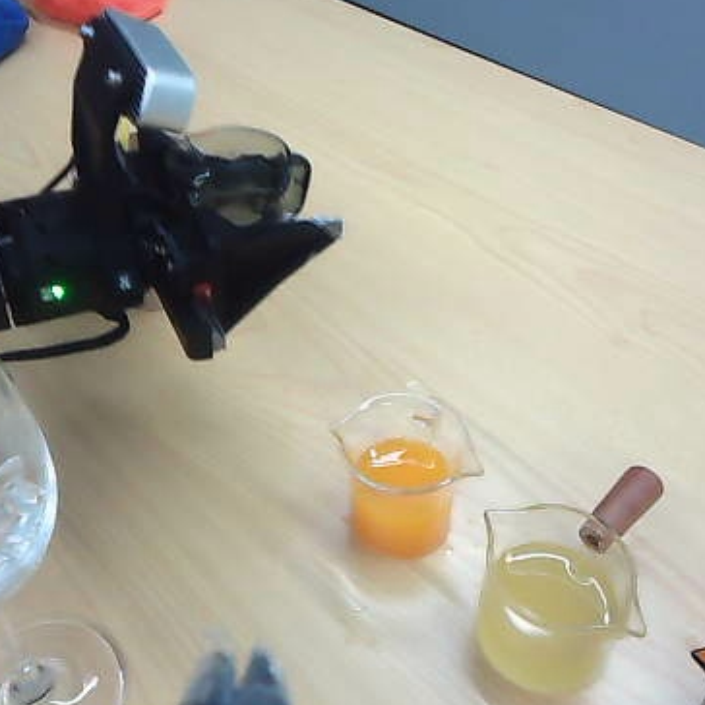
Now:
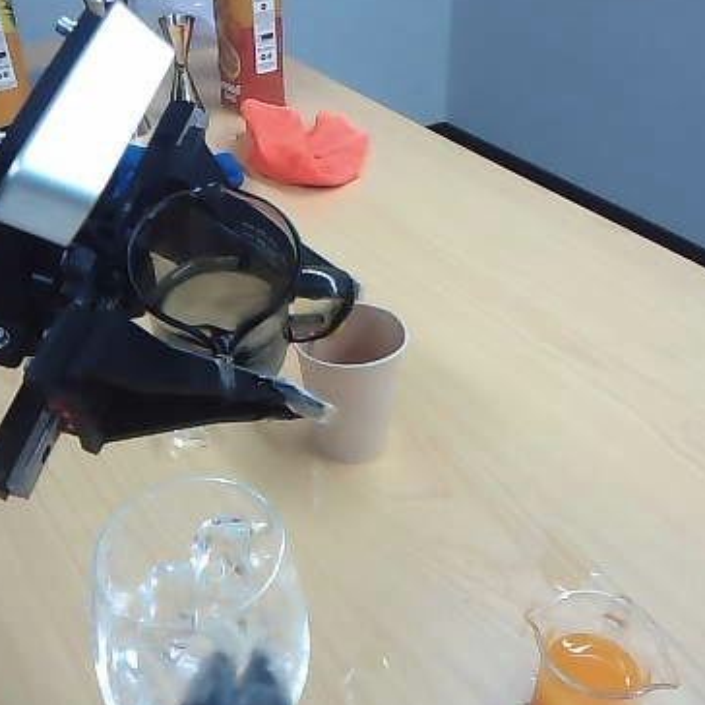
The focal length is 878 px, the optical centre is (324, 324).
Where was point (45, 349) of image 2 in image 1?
moved
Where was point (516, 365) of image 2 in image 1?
[332, 190]
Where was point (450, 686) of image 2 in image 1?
[267, 513]
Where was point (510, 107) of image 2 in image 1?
out of view
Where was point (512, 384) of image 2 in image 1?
[329, 209]
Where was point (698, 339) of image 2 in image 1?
[515, 145]
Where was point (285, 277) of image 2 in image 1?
moved
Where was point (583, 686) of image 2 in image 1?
[390, 488]
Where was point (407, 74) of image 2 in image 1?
out of view
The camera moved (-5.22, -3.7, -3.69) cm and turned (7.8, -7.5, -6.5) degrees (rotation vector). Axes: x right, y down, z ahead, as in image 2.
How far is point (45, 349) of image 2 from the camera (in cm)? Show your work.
Match in image 1: it moved, so can't triangulate
Depth ≈ 27.5 cm
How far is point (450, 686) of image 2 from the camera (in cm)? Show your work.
Match in image 1: (267, 513)
Lens distortion: small
Without the rotation = (267, 513) rotated by (-7.8, 7.5, 6.5) degrees = (353, 641)
Parallax in x = 353 - 450 = -97 px
Pixels from centre = 353 - 324 = 29 px
Depth = (focal length * move right - pixels from centre * move ahead) / parallax = (878 * (-5.22) - 29 * (-3.69)) / (-97) = (-4583.16 - (-107.01)) / (-97) = -4476.15 / (-97) = 46.1 cm
